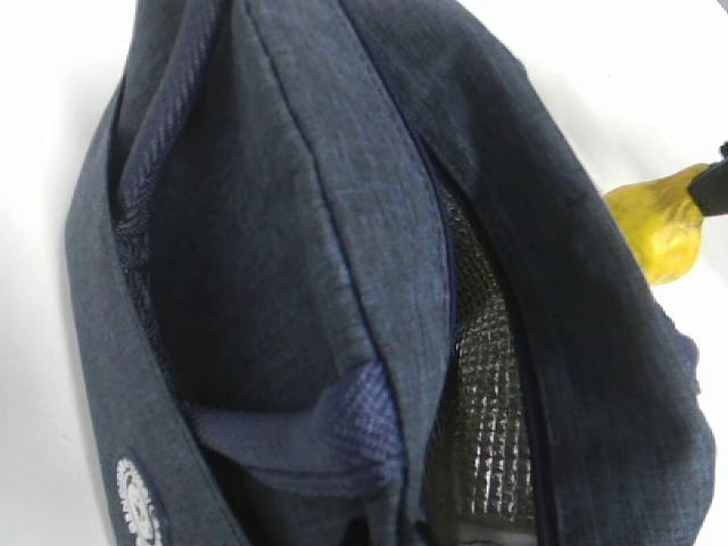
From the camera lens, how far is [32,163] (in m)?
0.303

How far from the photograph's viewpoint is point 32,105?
12.48 inches

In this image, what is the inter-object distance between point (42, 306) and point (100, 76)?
147mm

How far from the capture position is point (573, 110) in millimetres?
481

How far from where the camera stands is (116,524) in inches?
9.17

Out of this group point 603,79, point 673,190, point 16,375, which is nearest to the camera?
point 16,375

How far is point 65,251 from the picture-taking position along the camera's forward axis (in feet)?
0.931

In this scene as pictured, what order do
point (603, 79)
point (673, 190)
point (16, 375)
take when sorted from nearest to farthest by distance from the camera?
point (16, 375)
point (673, 190)
point (603, 79)

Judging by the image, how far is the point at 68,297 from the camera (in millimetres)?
281

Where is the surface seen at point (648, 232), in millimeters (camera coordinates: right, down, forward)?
(183, -14, 362)

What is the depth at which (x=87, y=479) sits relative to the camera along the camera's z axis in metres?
0.252

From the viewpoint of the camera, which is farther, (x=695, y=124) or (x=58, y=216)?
(x=695, y=124)

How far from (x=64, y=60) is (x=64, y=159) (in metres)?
0.069

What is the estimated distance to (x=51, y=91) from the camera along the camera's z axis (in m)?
0.324

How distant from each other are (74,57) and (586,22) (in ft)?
1.488

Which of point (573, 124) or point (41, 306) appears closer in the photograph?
point (41, 306)

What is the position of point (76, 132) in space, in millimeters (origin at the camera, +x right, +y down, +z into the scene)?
(-163, -69, 319)

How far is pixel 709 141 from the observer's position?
536 millimetres

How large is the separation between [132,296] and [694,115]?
558 millimetres

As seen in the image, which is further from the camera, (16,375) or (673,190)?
(673,190)

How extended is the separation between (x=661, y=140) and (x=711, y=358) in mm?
205

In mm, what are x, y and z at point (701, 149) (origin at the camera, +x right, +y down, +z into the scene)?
(314, -98, 527)

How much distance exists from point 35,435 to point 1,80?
0.198 metres
